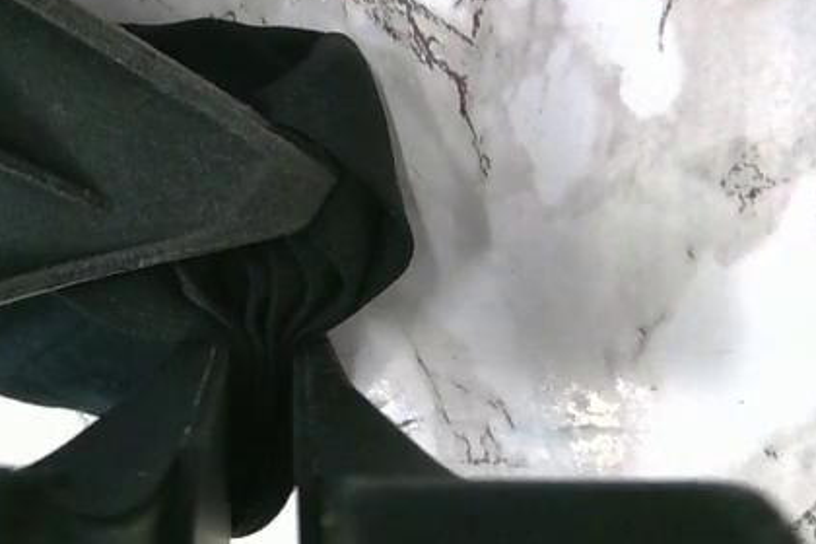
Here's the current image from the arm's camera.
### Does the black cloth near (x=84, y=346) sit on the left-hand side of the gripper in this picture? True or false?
true

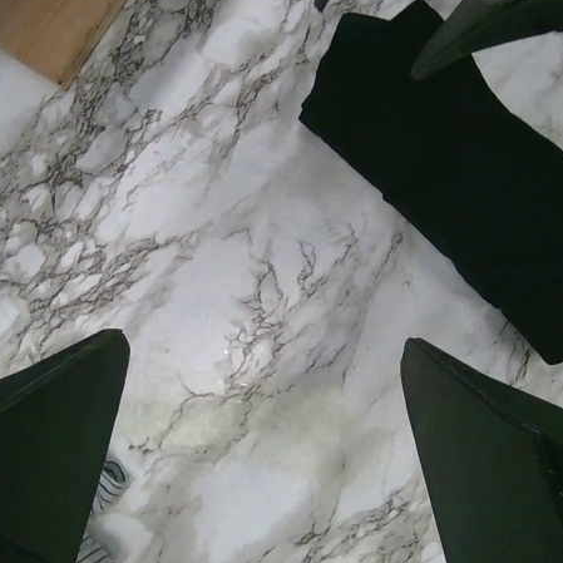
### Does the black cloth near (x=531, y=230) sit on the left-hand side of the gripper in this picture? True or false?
false

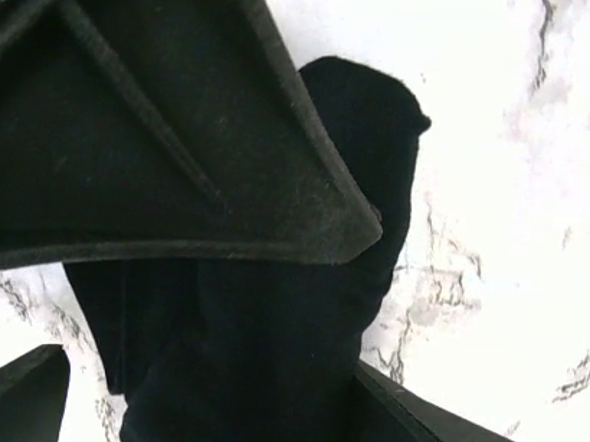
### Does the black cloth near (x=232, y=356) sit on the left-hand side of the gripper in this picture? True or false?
false

